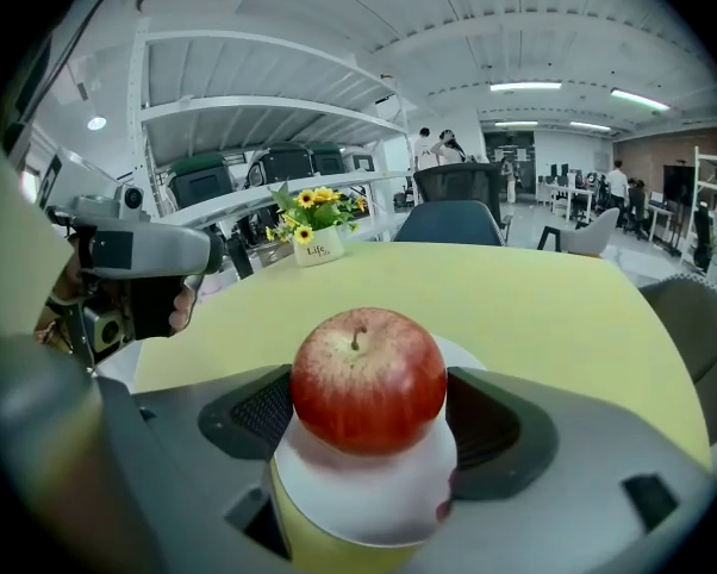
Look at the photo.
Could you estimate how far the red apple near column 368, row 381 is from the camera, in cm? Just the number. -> 6.1
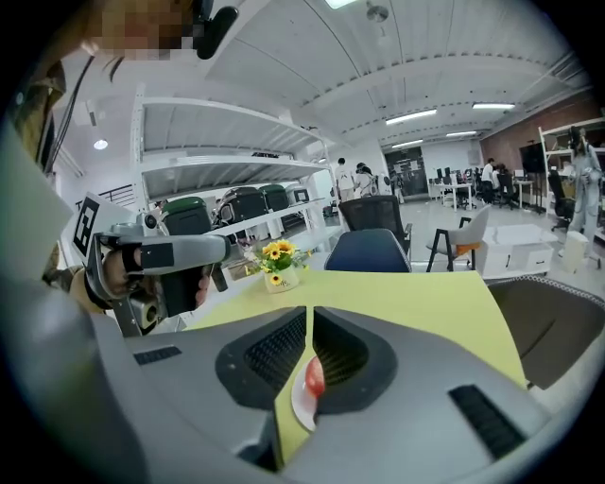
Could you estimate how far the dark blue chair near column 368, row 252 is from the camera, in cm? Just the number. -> 70.3
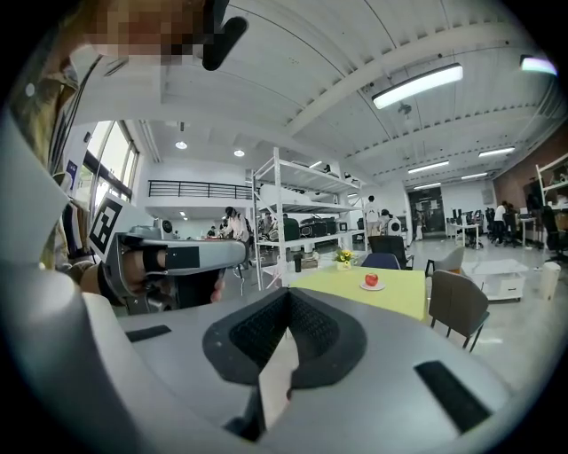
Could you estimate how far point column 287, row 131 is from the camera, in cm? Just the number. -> 205.7
